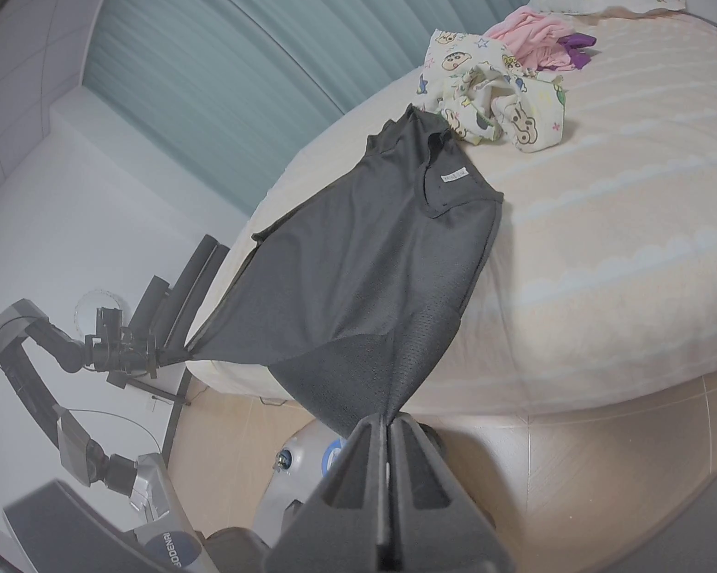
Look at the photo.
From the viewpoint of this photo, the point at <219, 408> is 137cm away.
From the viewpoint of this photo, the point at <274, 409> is 100cm away.
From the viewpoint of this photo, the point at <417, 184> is 27cm away.
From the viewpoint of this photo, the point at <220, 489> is 96cm away.
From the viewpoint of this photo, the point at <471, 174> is 23cm away.
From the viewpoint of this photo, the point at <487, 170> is 24cm away.
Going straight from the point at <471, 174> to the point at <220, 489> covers 169cm.
